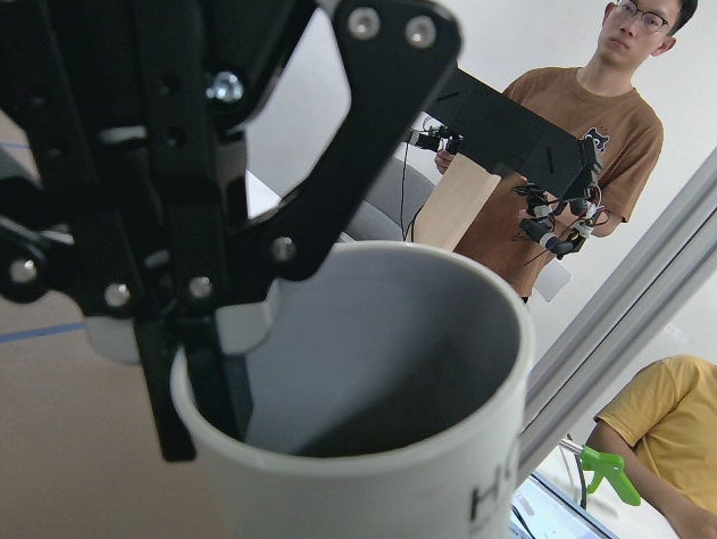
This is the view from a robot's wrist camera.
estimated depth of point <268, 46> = 9.7 cm.
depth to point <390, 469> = 9.3 cm.
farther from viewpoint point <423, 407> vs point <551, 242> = Point <551, 242>.
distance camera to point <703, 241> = 43.1 cm.
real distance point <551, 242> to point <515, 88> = 56.4 cm.
